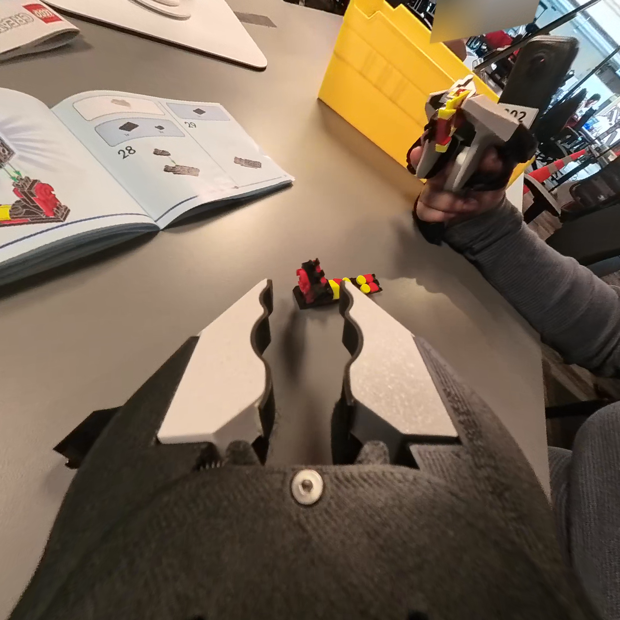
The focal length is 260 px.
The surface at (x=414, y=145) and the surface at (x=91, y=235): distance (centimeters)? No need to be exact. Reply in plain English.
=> Close to 29 cm.
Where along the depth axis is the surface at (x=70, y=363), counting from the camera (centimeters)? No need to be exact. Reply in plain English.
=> Its depth is about 11 cm.
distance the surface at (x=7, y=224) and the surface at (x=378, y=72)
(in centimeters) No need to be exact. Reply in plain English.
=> 38 cm
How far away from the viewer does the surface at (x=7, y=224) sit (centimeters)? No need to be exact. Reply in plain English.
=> That's 11 cm.
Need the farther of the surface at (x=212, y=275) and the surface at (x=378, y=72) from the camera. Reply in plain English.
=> The surface at (x=378, y=72) is more distant.
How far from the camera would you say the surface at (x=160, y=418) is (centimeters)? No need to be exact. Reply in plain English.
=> It's about 7 cm away.
